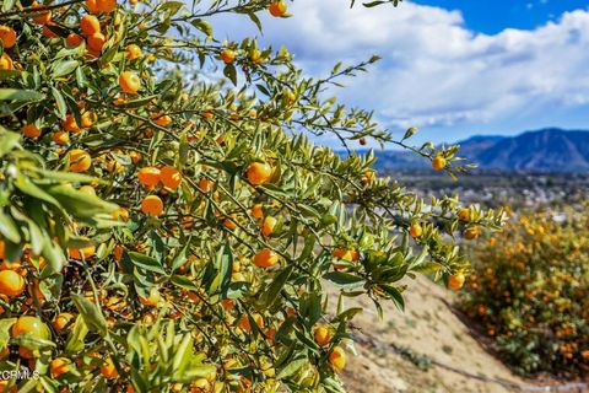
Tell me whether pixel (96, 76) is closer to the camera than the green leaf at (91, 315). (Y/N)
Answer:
N
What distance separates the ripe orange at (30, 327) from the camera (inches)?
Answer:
Approximately 40.4 in.
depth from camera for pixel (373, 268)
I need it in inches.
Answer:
42.4 in, roughly.
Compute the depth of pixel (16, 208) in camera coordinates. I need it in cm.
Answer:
It's about 75.0 cm away.
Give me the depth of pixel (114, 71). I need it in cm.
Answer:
120.8 cm, roughly.
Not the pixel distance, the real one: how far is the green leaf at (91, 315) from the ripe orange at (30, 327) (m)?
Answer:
Estimated: 0.170 m.
